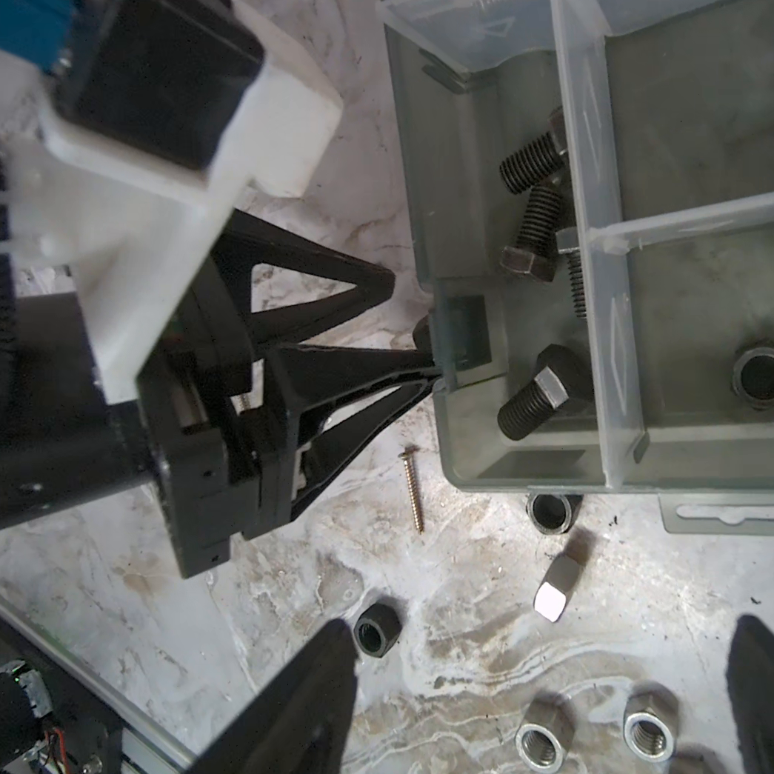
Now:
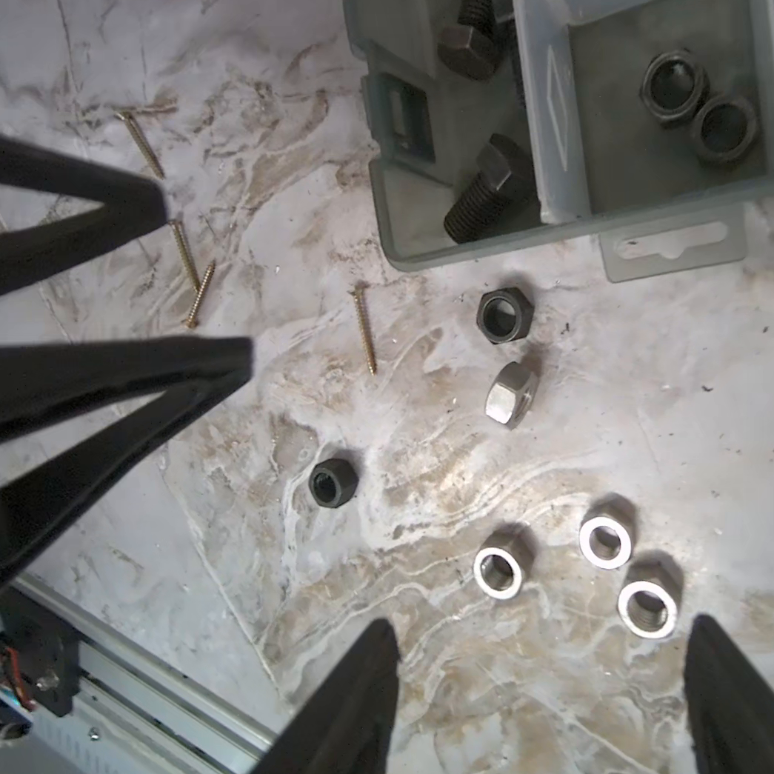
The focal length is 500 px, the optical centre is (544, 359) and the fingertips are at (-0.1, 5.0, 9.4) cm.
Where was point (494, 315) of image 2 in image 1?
[545, 510]
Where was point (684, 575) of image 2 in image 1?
out of view
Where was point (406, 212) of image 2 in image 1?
[465, 433]
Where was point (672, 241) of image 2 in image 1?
[731, 511]
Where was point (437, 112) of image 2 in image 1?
[493, 308]
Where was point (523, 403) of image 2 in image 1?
[569, 591]
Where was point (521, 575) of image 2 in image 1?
[562, 752]
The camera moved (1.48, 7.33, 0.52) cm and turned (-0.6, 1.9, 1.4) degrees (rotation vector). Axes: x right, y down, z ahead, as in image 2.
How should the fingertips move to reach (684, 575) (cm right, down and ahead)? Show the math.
Same point in image 1: out of view, so can't triangulate
Depth ~ 20.7 cm
Right of the camera ~ 5.8 cm
Down from the camera ~ 8.4 cm
From the fingertips = (right, down, depth) - fingertips = (5.8, 8.4, 20.7) - (-0.1, 5.0, 9.4) = (5.9, 3.4, 11.3) cm
Would the fingertips close on that exact spot? no
